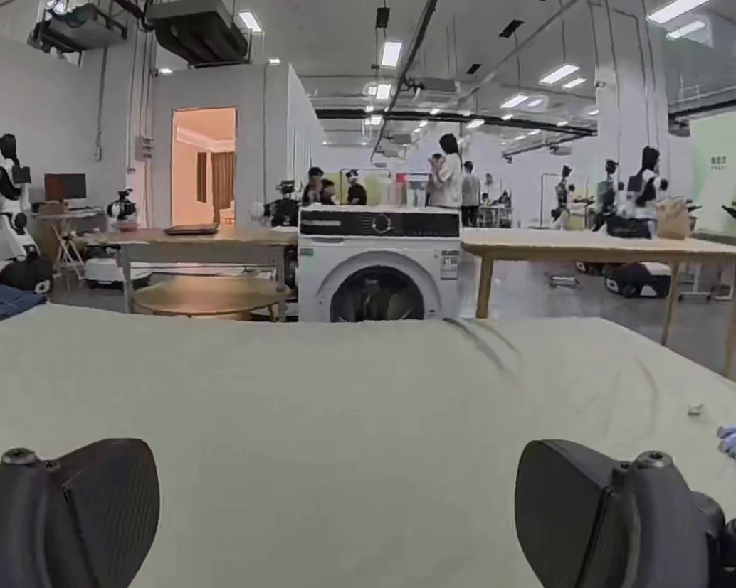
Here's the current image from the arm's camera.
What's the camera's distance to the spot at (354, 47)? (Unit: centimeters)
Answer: I'd estimate 723.2 cm.
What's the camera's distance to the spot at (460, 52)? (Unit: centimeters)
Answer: I'd estimate 747.5 cm.
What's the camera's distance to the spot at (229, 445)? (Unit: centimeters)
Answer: I'd estimate 47.3 cm.
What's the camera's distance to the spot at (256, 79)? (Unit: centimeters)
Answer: I'd estimate 564.0 cm.
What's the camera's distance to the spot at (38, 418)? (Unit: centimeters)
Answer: I'd estimate 43.7 cm.
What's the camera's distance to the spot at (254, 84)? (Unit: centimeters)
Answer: I'd estimate 565.4 cm.
